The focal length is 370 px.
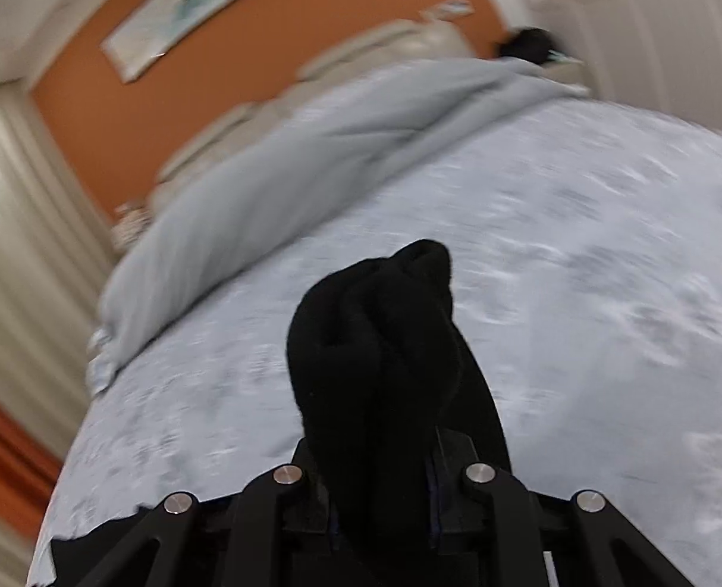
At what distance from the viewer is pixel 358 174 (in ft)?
2.865

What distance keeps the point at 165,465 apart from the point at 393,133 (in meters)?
0.886

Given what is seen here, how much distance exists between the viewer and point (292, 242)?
0.921 metres

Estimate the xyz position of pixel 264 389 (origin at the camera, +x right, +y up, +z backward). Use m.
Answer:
(-0.133, -0.130, -0.481)

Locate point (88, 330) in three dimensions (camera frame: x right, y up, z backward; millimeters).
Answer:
(-1514, -180, -1604)

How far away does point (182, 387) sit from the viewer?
627mm

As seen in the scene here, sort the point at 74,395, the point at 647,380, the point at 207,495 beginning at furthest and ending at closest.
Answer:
the point at 74,395, the point at 207,495, the point at 647,380

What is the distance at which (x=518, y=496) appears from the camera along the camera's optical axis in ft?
0.219

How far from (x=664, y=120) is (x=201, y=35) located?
2118 mm

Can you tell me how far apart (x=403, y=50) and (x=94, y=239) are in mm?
2124

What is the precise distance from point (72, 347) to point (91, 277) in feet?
1.668

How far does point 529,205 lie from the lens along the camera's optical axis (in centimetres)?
48.8

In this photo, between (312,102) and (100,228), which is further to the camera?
(100,228)

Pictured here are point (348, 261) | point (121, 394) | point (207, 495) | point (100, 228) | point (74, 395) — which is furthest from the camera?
point (100, 228)

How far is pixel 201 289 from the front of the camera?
3.093ft

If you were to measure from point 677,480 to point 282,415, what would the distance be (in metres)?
0.406

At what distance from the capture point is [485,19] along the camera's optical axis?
153.9 centimetres

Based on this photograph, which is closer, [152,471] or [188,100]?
[152,471]

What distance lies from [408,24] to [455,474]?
192.9 centimetres

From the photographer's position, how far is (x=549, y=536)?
0.060 m

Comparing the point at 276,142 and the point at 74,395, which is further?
the point at 74,395

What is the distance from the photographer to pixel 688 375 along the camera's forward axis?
0.616 feet

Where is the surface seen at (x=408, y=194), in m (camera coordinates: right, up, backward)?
(0.101, 0.214, -0.767)
